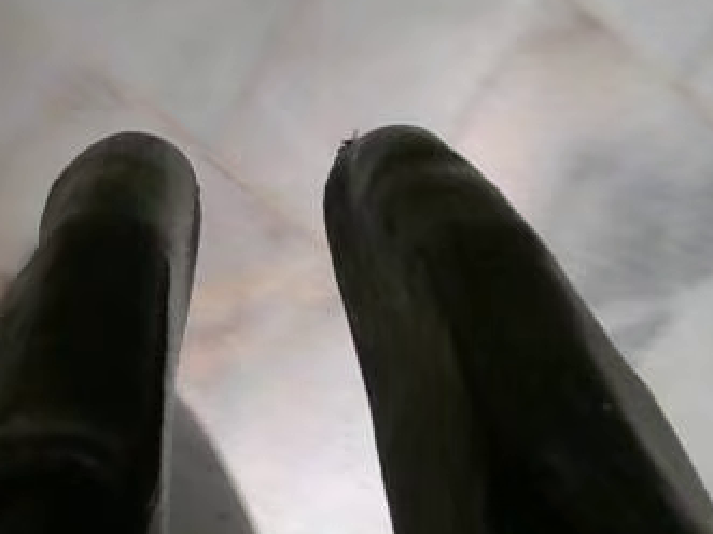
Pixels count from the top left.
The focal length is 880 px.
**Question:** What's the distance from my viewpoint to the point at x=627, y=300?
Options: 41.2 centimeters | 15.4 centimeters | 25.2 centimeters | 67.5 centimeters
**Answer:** 67.5 centimeters

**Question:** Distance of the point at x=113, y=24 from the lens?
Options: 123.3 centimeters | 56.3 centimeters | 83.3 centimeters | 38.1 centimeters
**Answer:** 56.3 centimeters

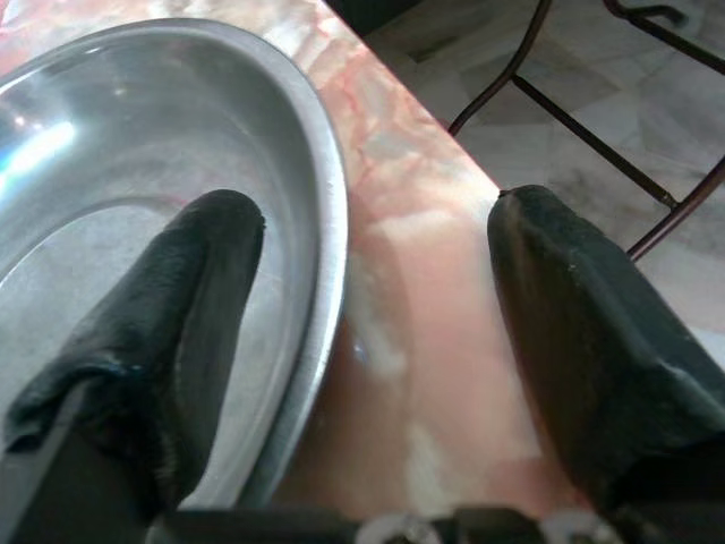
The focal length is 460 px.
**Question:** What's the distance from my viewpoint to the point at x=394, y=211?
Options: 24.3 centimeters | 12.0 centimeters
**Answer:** 12.0 centimeters

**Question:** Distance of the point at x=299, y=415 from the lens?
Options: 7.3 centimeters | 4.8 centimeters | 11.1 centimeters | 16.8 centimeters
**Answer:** 7.3 centimeters

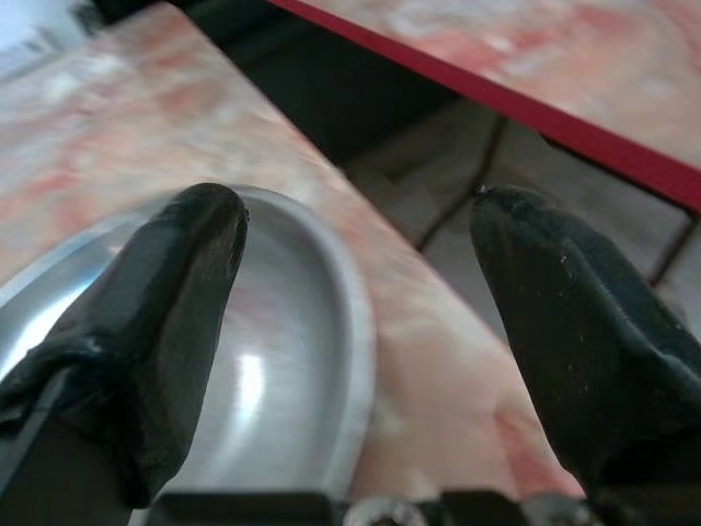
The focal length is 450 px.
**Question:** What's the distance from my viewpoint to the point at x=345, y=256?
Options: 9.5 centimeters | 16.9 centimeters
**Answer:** 16.9 centimeters

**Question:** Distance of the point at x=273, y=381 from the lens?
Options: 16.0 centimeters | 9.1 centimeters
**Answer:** 16.0 centimeters

